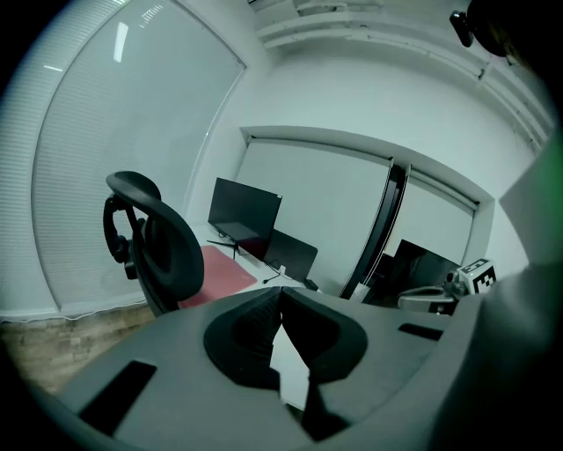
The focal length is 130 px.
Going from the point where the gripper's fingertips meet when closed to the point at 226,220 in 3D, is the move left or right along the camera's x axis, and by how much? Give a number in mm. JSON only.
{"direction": "left", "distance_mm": 371}

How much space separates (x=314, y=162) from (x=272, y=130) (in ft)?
1.59

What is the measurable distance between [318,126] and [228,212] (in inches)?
34.02

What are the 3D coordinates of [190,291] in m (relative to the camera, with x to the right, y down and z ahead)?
(-0.124, 0.094, 0.151)

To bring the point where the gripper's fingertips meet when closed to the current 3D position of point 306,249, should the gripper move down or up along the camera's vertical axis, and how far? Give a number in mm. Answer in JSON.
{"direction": "down", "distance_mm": 101}

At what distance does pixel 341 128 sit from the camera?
2.380ft

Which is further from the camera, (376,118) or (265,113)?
(265,113)

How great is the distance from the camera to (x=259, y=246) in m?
0.70

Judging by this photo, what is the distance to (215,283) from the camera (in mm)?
529

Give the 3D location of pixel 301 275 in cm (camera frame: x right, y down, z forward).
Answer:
(12.5, 31.5, 76.6)

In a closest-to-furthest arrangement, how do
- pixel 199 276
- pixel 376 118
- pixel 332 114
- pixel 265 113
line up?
1. pixel 199 276
2. pixel 376 118
3. pixel 332 114
4. pixel 265 113

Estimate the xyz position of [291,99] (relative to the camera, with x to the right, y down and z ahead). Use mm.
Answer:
(96, -1077, 913)

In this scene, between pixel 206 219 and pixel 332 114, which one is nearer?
pixel 332 114

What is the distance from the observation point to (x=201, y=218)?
114.9 cm

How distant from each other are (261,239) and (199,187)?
2.674 ft

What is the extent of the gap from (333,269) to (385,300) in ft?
1.47

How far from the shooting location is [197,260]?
150 millimetres

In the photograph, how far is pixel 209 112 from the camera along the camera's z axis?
85.6cm

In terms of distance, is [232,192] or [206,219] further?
[206,219]

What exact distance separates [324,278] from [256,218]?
2.091 ft

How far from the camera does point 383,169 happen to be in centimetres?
73.7

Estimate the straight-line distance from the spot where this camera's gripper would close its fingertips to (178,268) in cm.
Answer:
15.3

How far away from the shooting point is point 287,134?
1001 mm

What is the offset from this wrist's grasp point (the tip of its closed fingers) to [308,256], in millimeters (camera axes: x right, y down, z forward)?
(152, 142, 638)

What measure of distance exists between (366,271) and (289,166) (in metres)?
1.00

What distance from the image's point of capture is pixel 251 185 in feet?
3.94

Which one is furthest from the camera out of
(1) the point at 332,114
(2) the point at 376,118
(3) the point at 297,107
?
(3) the point at 297,107
